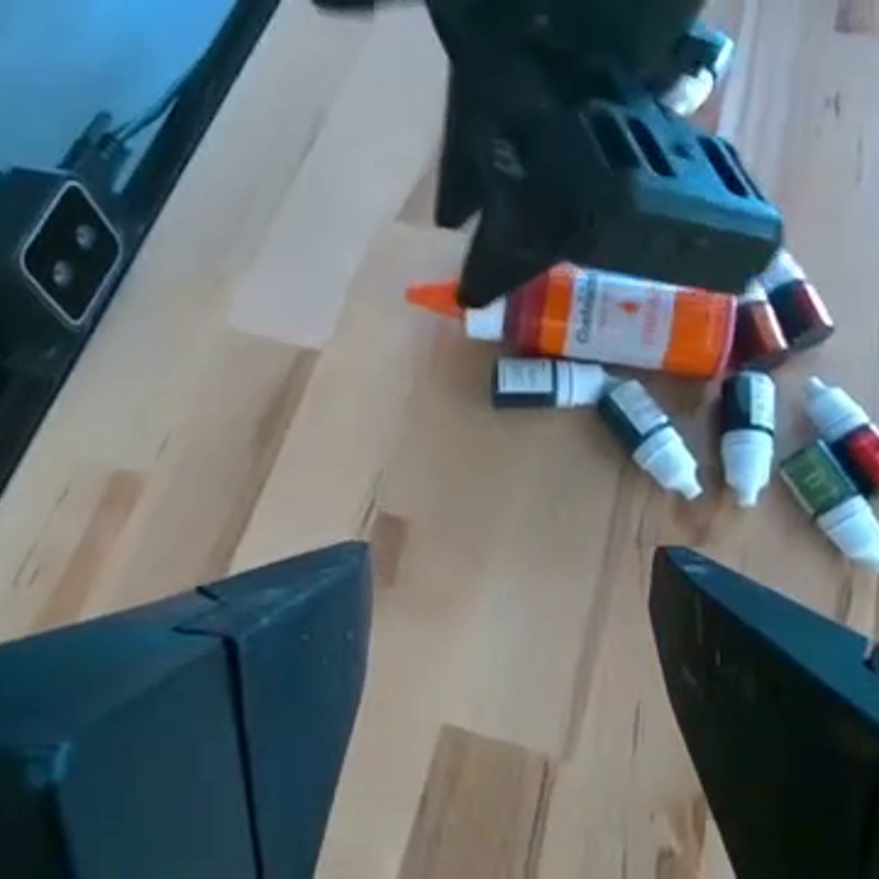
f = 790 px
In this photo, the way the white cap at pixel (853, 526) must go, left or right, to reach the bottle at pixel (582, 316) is left.
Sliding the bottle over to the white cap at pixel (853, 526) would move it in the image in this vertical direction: down.
